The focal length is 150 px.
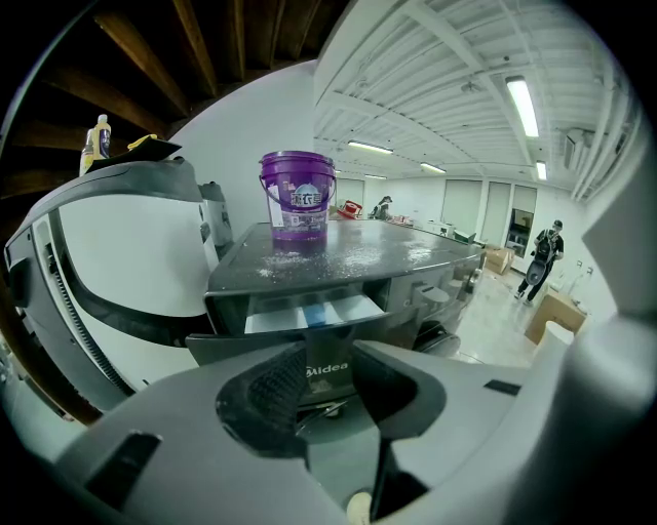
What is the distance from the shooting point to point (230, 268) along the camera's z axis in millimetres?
189

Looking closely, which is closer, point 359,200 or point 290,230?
point 290,230

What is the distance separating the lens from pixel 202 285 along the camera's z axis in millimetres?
351

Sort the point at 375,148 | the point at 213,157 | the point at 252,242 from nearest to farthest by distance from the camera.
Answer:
the point at 252,242, the point at 213,157, the point at 375,148

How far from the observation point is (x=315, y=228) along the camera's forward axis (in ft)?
1.10

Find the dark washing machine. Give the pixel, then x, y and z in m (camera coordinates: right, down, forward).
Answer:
(411, 247), at (0.178, -0.034, 0.302)

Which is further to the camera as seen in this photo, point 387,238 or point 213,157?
point 213,157

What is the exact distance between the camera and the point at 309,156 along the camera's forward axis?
0.848ft

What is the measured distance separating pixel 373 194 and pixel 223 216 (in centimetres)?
644.2

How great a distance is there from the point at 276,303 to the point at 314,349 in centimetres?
7.7

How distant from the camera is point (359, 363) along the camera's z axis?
8.8 cm

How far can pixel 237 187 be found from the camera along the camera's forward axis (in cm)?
124.5

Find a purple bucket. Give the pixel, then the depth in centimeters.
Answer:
(299, 194), 28.9 centimeters

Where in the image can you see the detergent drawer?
[313,310]

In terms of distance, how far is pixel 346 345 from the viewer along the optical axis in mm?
117

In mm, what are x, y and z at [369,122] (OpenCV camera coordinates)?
(881, -2958, 2504)

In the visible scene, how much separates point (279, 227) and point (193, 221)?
27.5 cm

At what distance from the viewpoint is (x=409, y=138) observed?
282.3cm

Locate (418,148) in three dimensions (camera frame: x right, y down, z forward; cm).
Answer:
(241.1, -305.5, 316.2)

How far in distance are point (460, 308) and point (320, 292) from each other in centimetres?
37.1
